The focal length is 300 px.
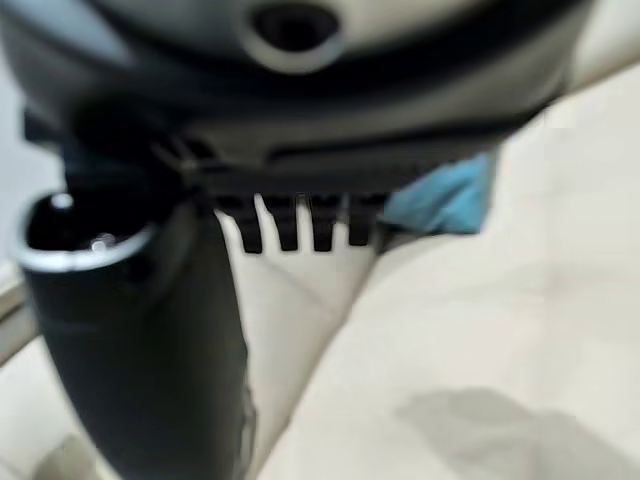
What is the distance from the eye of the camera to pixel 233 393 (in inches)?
4.21

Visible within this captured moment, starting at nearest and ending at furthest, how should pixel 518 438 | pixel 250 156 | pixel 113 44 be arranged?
pixel 113 44
pixel 250 156
pixel 518 438

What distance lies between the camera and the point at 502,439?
25.9 centimetres

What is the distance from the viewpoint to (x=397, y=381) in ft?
1.21

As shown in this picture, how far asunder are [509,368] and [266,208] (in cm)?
31.3

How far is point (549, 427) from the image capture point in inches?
9.72

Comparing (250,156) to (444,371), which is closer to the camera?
(250,156)

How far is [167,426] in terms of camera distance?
92mm

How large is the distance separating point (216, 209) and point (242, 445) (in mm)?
94

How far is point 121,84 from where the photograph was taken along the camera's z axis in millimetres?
48

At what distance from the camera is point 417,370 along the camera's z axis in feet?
1.19

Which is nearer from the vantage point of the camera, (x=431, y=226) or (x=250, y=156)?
(x=250, y=156)

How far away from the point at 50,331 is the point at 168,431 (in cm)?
4.7

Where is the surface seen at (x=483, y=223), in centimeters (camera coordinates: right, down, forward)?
(26.5, -4.3, 48.9)

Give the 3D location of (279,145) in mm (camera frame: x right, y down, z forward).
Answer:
(-8, -21, 61)

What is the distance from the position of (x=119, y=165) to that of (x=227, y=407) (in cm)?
8.5

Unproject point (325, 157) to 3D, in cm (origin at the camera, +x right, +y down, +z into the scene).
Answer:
(0.1, -2.0, 6.6)

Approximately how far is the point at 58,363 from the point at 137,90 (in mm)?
69

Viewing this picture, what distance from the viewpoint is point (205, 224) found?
0.08 m

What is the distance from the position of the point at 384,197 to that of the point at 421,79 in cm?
5.3

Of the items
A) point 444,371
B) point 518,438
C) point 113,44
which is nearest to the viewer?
point 113,44

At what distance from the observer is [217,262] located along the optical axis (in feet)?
0.28

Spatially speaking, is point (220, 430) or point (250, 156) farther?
point (220, 430)
